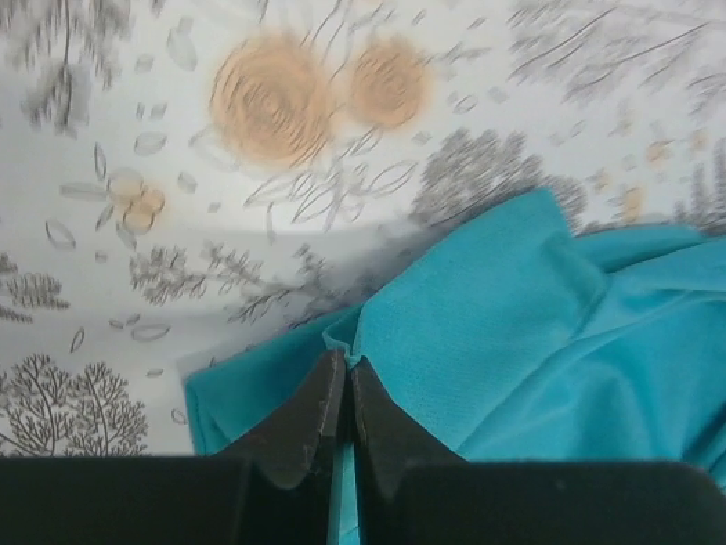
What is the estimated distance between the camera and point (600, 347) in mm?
260

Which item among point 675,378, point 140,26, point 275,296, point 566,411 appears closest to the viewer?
point 140,26

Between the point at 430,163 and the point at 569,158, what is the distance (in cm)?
7.0

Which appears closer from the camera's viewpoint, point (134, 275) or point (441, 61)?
point (134, 275)

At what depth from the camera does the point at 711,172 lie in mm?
282

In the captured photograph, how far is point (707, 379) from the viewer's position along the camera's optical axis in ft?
1.046

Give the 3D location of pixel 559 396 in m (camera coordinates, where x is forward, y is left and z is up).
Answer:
(0.260, -0.095, -0.060)

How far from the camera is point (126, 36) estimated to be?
0.147 meters

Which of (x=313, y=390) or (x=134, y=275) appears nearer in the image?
(x=313, y=390)

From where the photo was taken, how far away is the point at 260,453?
78mm

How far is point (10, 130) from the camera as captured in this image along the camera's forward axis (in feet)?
0.457

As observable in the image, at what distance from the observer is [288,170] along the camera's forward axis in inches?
6.96

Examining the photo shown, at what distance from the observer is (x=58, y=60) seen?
0.141 meters

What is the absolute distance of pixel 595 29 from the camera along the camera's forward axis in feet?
0.733

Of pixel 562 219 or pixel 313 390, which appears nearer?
pixel 313 390

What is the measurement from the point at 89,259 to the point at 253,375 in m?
0.063

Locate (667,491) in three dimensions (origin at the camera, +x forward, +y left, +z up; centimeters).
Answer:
(3.2, -1.8, -1.3)

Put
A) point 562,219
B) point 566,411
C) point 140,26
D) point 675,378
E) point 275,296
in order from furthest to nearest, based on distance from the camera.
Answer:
point 675,378
point 566,411
point 562,219
point 275,296
point 140,26

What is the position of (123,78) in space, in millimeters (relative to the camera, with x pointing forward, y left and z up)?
(149, 66, 53)

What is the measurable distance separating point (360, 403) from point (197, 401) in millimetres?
95

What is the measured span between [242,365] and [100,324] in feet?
0.151

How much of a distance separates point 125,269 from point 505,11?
159 millimetres

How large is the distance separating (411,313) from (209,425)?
81 mm
